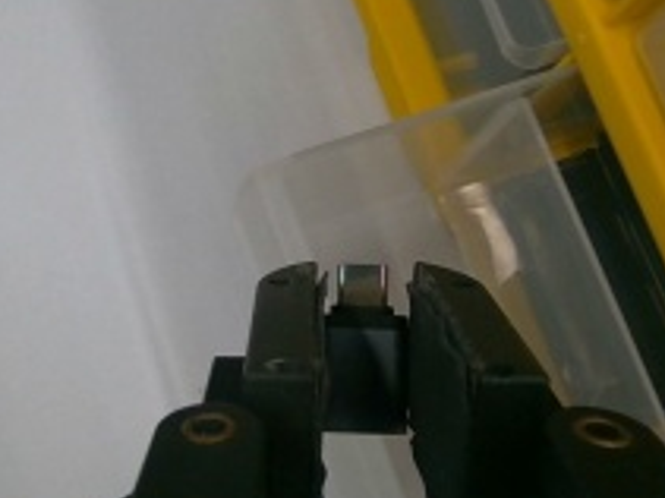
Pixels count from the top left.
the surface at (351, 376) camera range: 9 centimetres
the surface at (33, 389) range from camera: 24 centimetres
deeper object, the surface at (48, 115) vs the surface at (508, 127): The surface at (48, 115)
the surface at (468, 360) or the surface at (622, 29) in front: The surface at (468, 360)
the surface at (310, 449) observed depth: 7 centimetres
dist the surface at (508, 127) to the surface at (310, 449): 14 centimetres
